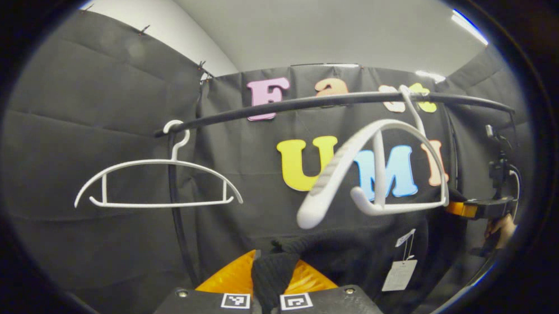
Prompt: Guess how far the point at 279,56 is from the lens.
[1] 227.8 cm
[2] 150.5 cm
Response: [1]

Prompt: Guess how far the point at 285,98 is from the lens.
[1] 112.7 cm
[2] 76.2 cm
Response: [1]

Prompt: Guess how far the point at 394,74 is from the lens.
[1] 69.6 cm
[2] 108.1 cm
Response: [2]

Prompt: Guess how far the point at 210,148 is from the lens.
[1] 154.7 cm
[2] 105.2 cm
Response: [2]

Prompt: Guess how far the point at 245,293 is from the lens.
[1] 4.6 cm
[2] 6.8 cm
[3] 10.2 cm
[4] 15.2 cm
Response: [2]

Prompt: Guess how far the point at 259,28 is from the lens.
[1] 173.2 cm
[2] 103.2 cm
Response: [1]

